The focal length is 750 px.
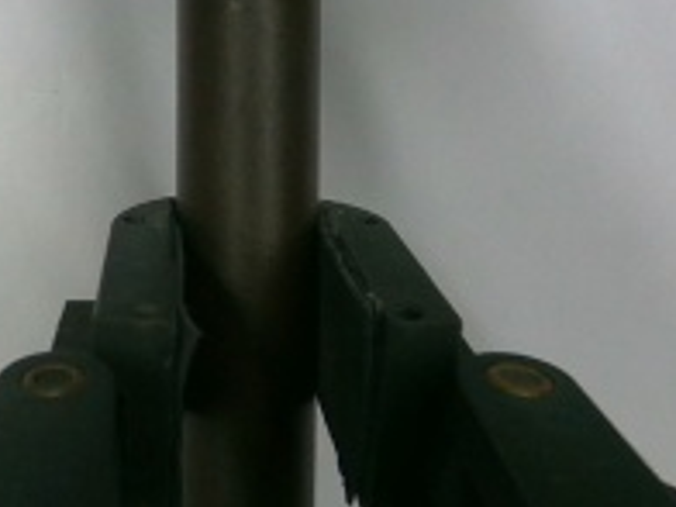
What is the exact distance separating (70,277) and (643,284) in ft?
0.361

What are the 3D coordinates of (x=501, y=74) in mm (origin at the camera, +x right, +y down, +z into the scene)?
(31, -35, 153)

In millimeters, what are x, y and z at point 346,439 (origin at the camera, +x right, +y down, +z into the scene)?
(0, 19, 79)

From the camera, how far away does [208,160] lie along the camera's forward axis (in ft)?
0.256

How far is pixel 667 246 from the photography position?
0.161 m

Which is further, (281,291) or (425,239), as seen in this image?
(425,239)

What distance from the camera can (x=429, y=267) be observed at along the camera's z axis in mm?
151

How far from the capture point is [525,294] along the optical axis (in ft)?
0.508

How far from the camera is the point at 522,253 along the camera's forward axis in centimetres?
15.4

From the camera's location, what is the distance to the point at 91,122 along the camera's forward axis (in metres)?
0.136

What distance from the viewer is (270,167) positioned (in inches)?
3.10

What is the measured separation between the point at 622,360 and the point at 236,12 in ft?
0.376

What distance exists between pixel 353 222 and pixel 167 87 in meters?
0.066

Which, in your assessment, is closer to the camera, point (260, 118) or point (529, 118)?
point (260, 118)

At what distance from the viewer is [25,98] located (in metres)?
0.133

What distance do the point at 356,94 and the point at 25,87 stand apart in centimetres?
6.3

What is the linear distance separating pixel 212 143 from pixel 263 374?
0.026m

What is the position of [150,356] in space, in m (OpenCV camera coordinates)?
(-0.017, 0.009, 0.066)

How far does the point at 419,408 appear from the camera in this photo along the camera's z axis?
74mm

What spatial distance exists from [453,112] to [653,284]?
0.168 ft

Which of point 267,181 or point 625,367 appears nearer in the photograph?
point 267,181
